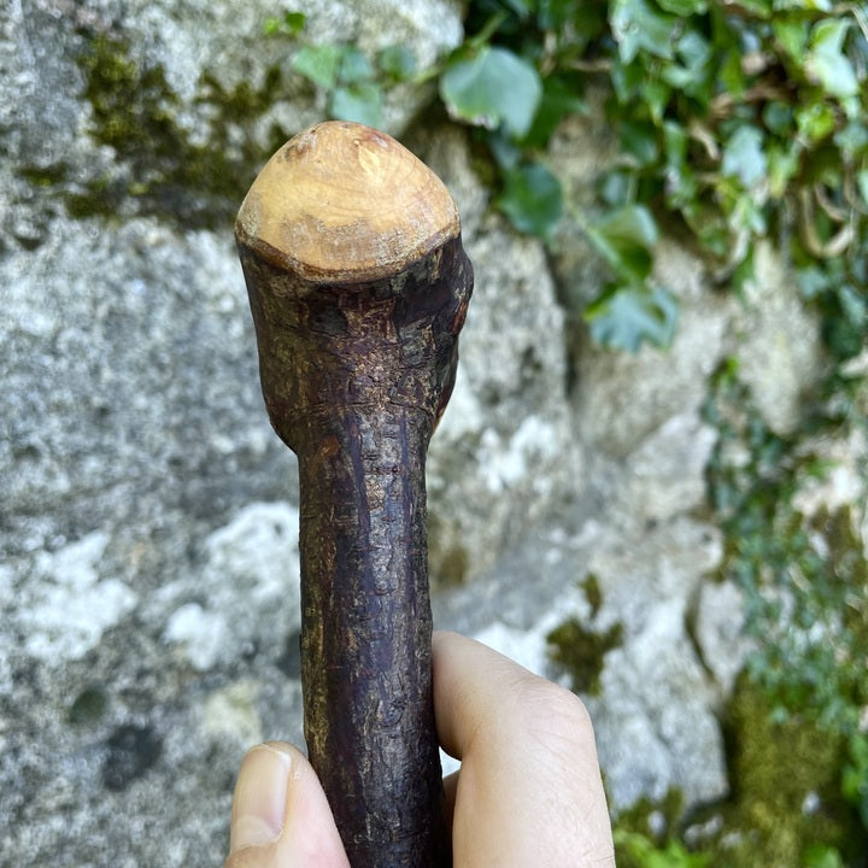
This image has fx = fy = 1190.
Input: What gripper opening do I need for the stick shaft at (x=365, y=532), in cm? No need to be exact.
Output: 2 cm
